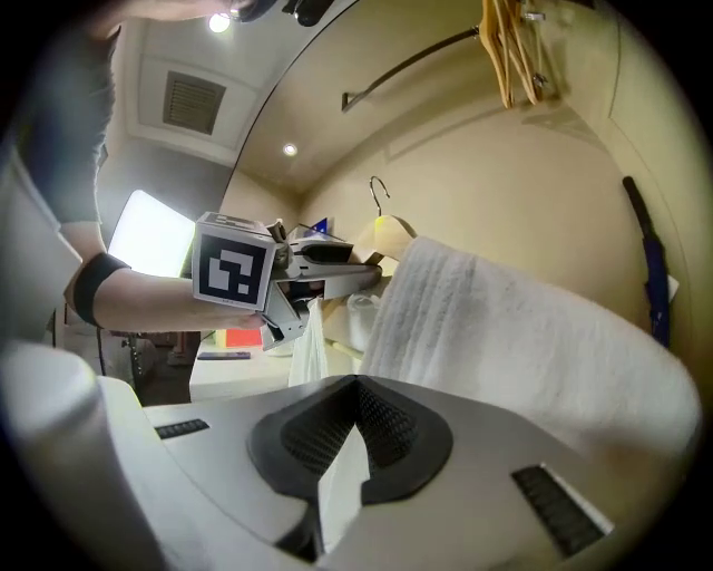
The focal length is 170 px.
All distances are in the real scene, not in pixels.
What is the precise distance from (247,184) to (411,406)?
1435 millimetres

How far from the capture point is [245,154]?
0.796 m

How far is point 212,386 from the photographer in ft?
0.769

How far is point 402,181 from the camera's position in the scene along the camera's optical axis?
1.978 ft

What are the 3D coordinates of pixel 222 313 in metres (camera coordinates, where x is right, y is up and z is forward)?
(-0.138, -0.025, 0.144)

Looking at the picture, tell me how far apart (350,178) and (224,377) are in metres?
1.001

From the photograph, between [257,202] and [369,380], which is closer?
[369,380]

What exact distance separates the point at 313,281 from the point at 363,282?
0.053 m

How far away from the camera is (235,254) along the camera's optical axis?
0.103 metres

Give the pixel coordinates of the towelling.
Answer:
[524, 336]

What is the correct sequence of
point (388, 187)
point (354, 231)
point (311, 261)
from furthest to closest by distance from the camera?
point (354, 231)
point (388, 187)
point (311, 261)

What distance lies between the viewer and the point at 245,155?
2.638 ft

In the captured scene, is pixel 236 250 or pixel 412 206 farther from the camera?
pixel 412 206

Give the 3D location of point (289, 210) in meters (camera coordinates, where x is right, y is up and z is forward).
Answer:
(-0.530, 0.605, 1.178)

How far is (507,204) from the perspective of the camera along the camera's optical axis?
0.349 m

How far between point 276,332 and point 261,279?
0.092m

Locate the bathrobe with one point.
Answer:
(479, 332)

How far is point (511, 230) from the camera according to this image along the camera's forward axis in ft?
1.127

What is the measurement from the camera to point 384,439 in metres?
0.075
